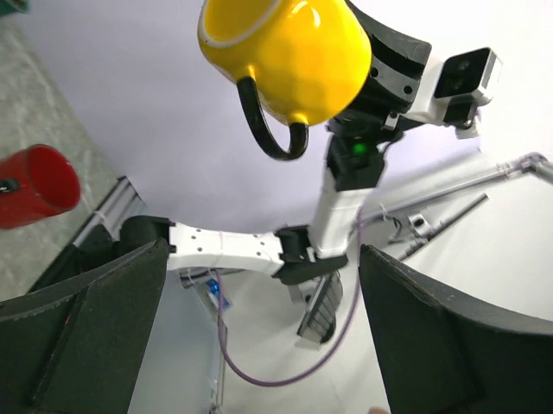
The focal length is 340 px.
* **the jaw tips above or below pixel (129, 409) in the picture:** above
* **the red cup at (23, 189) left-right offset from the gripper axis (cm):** left by 27.7
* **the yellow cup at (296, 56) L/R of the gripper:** right
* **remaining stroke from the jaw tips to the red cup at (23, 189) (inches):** 6.7
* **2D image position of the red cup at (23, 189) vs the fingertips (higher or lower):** higher
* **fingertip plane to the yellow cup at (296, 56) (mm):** 110
